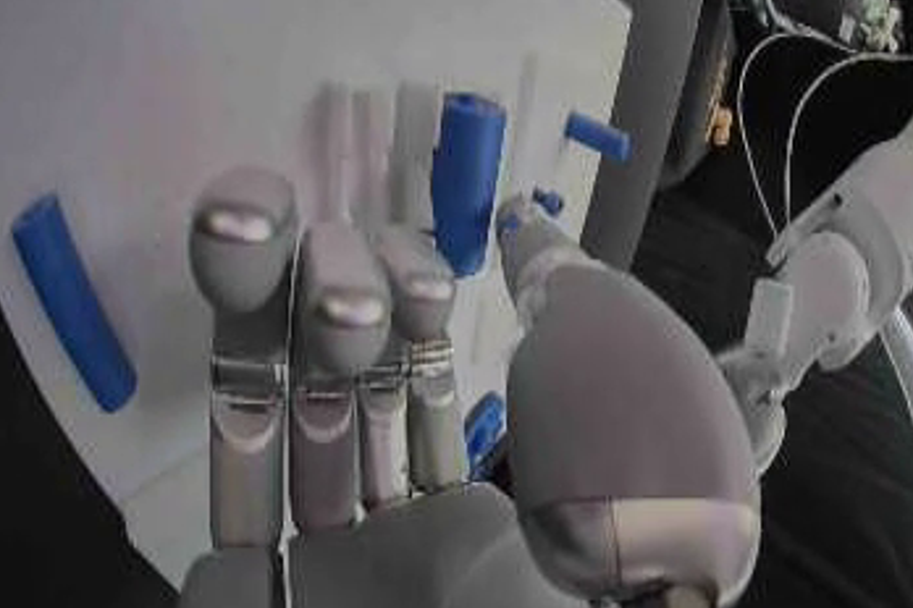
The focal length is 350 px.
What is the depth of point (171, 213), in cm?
8.1
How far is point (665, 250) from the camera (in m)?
1.75
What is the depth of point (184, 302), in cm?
9.3
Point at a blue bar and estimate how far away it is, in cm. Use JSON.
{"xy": [594, 134], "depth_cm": 20.4}
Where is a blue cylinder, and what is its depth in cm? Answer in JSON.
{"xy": [463, 169], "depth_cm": 13.3}
